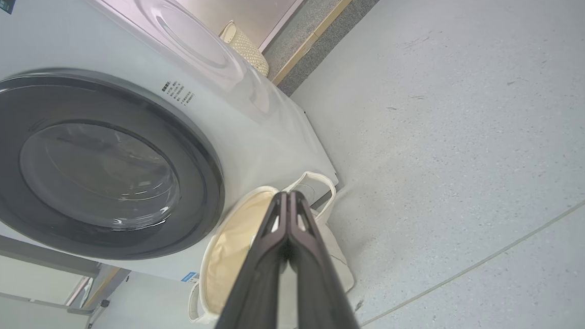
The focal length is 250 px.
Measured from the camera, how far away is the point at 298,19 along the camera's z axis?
1.205 meters

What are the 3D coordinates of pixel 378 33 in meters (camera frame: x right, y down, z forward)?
(0.311, -0.476, 0.909)

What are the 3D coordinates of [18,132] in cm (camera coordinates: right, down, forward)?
(-47.6, -5.5, 40.8)

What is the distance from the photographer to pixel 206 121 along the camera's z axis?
472 mm

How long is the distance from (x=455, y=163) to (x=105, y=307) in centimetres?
245.2

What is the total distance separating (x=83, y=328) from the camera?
6.106 feet

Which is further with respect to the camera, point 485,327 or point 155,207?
point 155,207

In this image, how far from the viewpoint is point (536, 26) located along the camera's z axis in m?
0.503

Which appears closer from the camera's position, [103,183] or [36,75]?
[36,75]

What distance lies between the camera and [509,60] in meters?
0.516

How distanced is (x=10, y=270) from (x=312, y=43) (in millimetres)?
2635

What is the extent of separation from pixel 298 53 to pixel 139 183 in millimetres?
818

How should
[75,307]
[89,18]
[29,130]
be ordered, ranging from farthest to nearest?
[75,307] → [29,130] → [89,18]

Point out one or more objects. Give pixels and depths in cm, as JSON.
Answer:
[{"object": "woven bin", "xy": [247, 45], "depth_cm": 106.4}, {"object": "door", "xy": [199, 173], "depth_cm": 50.1}]

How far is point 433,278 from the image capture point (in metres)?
0.431

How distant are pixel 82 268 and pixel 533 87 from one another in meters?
2.762

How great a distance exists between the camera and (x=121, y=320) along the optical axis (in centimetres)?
150.1

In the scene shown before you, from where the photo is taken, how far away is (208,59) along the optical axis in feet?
1.775
